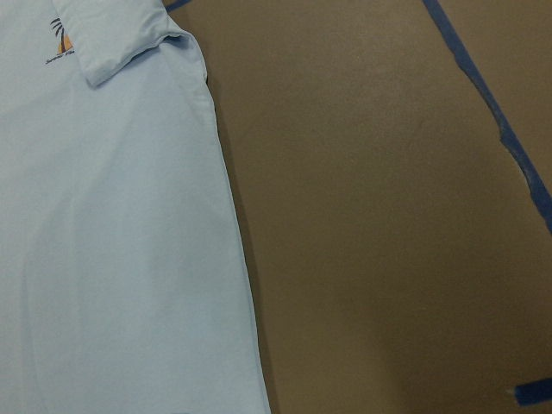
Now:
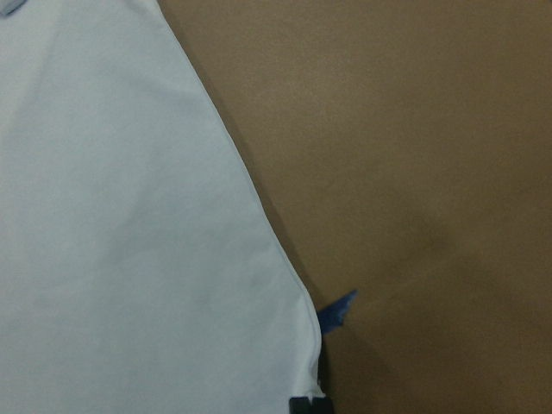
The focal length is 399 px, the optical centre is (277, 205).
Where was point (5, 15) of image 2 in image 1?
[95, 87]
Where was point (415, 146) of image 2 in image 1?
[386, 330]
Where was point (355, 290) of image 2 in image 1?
out of view
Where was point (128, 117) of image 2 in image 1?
[172, 222]
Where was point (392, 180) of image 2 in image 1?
[360, 354]
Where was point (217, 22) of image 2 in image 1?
[259, 152]
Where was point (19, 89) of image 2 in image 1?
[96, 164]
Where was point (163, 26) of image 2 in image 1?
[215, 142]
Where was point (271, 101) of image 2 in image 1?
[284, 245]
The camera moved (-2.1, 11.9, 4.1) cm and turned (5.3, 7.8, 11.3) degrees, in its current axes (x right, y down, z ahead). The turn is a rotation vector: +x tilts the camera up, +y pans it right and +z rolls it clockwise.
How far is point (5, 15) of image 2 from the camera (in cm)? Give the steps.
Match in image 1: (95, 87)
Lens distortion: small
With the camera's turn undone = (95, 87) rotated by (-5.3, -7.8, -11.3) degrees = (11, 164)
Disparity in y = 164 - 15 = 149 px
Pixels from centre = 164 - 205 = -41 px
Depth = (focal length * move down - pixels from centre * move ahead) / disparity = (399 * 11.9 - (-41) * 4.1) / 149 = (4748.1 - (-168.1)) / 149 = 4916.2 / 149 = 33.0 cm
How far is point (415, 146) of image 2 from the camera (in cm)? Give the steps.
Match in image 1: (386, 330)
Lens distortion: small
With the camera's turn undone = (386, 330) rotated by (-5.3, -7.8, -11.3) degrees = (358, 348)
Disparity in y = 348 - 146 = 202 px
Pixels from centre = 348 - 205 = 143 px
Depth = (focal length * move down - pixels from centre * move ahead) / disparity = (399 * 11.9 - 143 * 4.1) / 202 = (4748.1 - 586.3) / 202 = 4161.8 / 202 = 20.6 cm
